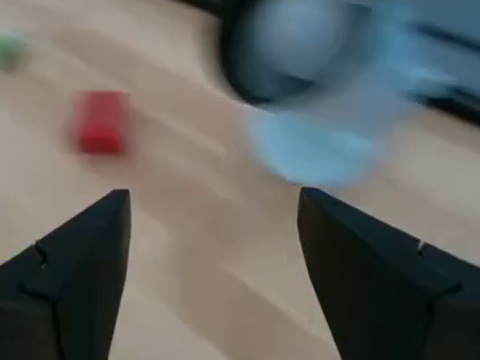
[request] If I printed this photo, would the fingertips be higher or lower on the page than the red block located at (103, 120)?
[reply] lower
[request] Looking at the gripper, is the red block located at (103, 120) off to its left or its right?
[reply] left
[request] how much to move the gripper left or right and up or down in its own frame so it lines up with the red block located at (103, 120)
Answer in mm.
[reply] 79 left / 70 down
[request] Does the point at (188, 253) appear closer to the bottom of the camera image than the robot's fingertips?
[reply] yes
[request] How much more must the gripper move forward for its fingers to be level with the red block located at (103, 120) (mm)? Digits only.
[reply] 275
